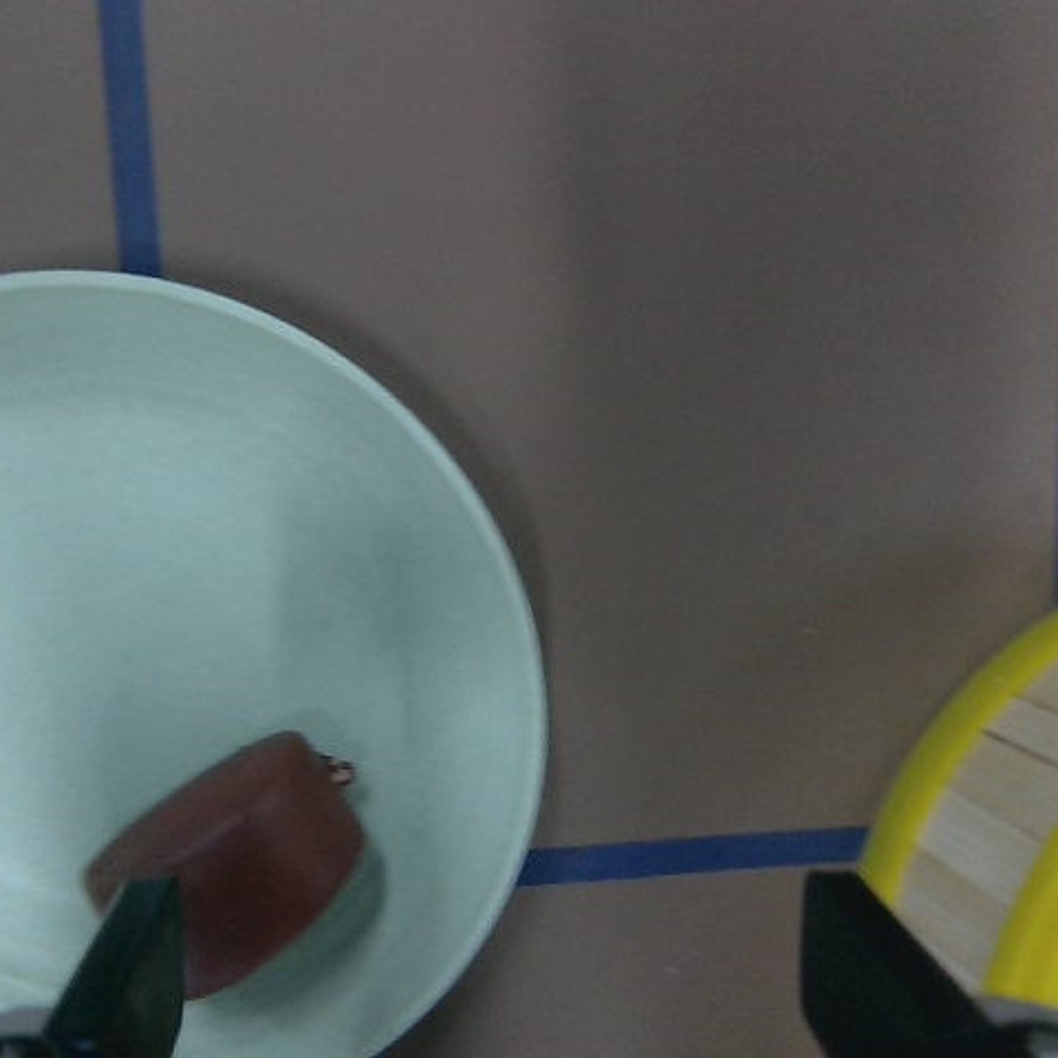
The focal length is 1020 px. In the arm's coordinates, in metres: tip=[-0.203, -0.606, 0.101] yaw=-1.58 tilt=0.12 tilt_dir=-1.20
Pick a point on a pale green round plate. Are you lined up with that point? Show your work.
Pale green round plate: pixel (49, 538)
Where the gripper would land: (416, 739)
Error right in the picture ≈ -0.086 m
Error up in the picture ≈ 0.053 m
Picture right, in the arm's axes = (cos(yaw), sin(yaw)) = (cos(-1.58), sin(-1.58)) = (-0.009, -1.000)
Picture up, in the arm's axes = (-sin(yaw), cos(yaw)) = (1.000, -0.009)
Move = error right * picture right + error up * picture up = -0.086 * (-0.009, -1.000) + 0.053 * (1.000, -0.009) = (0.054, 0.086) m
Target = tip + move = (-0.203, -0.606) + (0.054, 0.086) = (-0.149, -0.520) m
Length of the move = sqrt(0.054^2 + 0.086^2) = 0.102 m
Lined up (within 0.02 m)? 0.102 >= 0.02, so no
